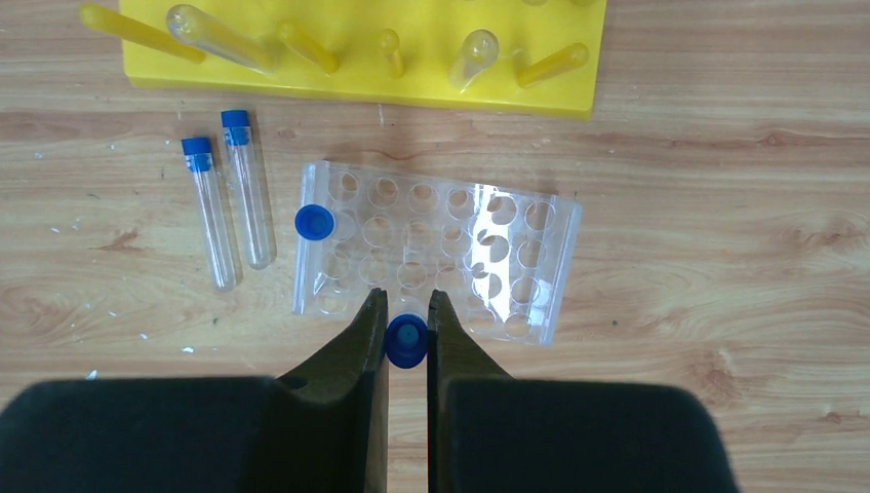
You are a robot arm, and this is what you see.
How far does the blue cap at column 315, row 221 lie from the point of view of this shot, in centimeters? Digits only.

15.8

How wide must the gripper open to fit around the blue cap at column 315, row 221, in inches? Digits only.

0.5

